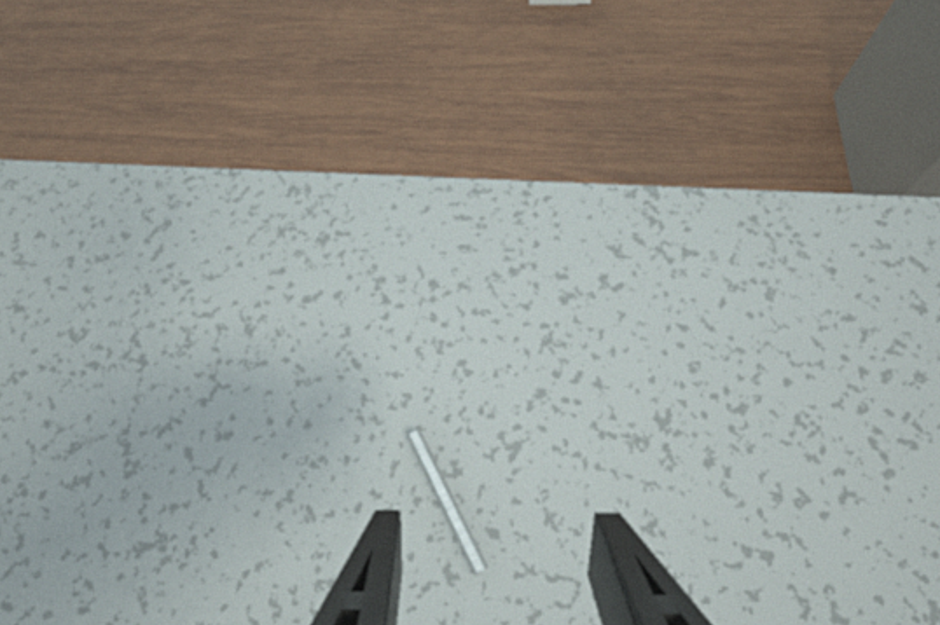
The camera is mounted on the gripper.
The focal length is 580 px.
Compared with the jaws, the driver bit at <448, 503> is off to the left.
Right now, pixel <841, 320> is 0.259 m from the gripper tips.
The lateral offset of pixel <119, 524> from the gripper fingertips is 0.171 m to the left.
